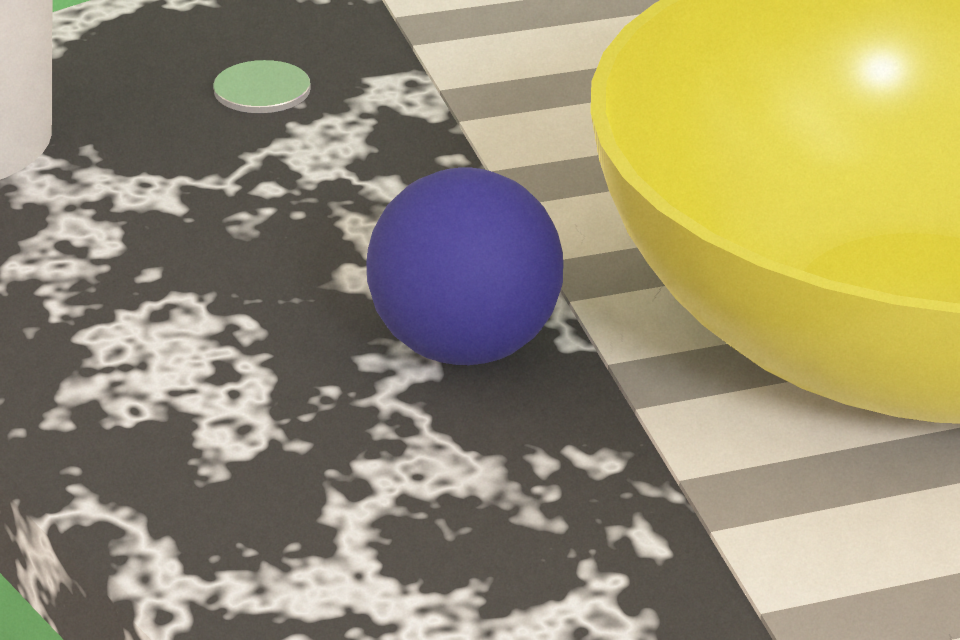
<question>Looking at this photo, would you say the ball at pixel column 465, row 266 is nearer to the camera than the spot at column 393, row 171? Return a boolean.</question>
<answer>True</answer>
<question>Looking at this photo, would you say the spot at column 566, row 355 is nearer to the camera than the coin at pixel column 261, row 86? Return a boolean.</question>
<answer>True</answer>
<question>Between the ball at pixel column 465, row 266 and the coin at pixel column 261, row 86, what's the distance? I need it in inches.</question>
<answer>5.4</answer>
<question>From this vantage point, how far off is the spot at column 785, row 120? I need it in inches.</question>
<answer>21.3</answer>
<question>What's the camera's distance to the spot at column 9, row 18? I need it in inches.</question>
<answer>21.1</answer>
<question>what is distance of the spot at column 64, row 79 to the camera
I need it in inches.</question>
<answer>23.5</answer>
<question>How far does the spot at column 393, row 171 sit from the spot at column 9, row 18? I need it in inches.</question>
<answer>3.7</answer>
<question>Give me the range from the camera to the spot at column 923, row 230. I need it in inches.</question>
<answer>21.0</answer>
